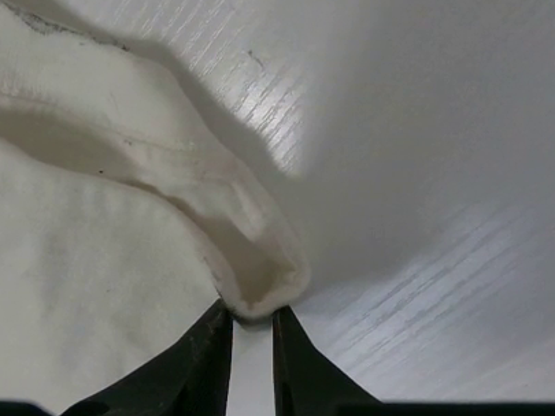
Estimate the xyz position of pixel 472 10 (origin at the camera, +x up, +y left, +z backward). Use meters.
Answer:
(0.040, -0.039, -0.111)

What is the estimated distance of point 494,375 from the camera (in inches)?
5.71

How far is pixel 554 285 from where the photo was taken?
0.131 m

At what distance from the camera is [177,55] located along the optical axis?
0.128 metres

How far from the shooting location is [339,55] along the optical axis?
12.0cm

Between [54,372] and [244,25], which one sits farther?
[54,372]

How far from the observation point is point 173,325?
0.148 meters

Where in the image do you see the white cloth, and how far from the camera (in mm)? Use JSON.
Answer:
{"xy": [261, 278], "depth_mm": 140}

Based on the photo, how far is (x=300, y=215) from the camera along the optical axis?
13.7 centimetres

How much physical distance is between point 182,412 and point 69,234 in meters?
0.087

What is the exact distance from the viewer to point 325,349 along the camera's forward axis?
0.504ft

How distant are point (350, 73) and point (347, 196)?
29 mm

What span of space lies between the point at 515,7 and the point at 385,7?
25 millimetres

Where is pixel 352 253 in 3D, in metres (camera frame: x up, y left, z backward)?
(-0.012, -0.019, -0.139)

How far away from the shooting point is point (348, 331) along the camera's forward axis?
0.149 m

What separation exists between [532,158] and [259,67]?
2.52 inches

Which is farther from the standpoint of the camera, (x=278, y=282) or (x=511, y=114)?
(x=278, y=282)

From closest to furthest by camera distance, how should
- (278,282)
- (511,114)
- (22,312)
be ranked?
1. (511,114)
2. (278,282)
3. (22,312)
